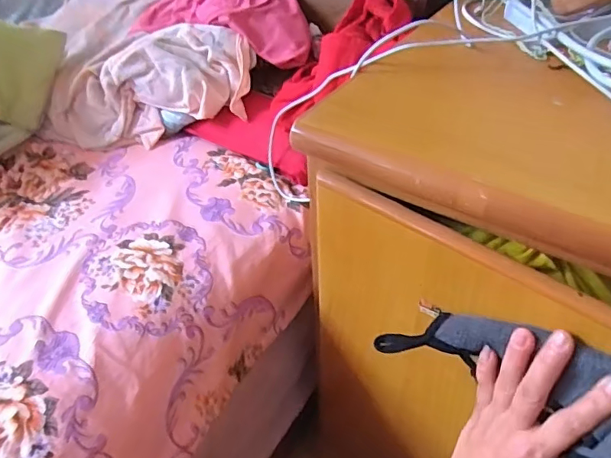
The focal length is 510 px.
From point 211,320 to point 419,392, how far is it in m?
0.241

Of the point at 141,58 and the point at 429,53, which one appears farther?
the point at 141,58

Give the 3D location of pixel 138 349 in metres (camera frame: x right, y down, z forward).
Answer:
(-0.162, 0.117, 0.502)

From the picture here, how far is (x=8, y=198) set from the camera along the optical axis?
27.41 inches

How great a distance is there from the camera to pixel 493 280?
39.2 cm

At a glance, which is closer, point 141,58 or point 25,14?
point 141,58

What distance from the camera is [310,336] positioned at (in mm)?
692

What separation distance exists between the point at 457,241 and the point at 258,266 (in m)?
0.254

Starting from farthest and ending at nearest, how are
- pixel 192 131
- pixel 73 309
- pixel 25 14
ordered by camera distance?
pixel 25 14 → pixel 192 131 → pixel 73 309

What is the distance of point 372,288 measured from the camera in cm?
49.8

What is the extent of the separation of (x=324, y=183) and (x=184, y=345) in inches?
8.68

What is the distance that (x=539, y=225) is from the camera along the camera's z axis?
1.142 ft

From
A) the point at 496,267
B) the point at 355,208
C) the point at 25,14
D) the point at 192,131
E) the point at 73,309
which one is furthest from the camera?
the point at 25,14

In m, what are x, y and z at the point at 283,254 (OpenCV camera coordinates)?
(-0.026, 0.030, 0.606)

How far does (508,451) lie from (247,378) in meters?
0.311

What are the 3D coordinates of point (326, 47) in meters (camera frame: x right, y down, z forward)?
(0.027, -0.238, 0.666)

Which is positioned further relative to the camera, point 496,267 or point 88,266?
point 88,266

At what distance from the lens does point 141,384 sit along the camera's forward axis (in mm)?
491

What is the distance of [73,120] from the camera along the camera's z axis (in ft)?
2.550

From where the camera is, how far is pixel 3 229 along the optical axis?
25.41 inches

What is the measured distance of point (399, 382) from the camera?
0.570 meters

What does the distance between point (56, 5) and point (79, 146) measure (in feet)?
1.242

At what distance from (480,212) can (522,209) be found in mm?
28
